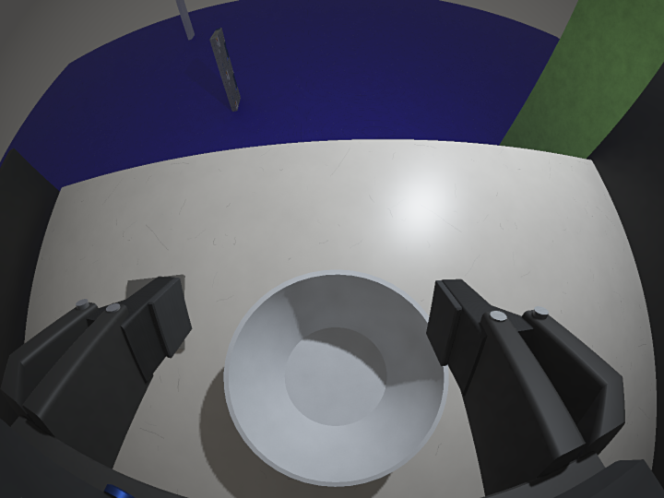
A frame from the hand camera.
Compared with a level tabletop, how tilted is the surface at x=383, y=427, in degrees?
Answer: 53
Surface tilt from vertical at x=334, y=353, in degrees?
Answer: 90
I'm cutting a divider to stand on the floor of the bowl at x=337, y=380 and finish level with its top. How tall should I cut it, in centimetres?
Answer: 5.2
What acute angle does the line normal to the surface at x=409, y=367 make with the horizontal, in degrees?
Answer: 36
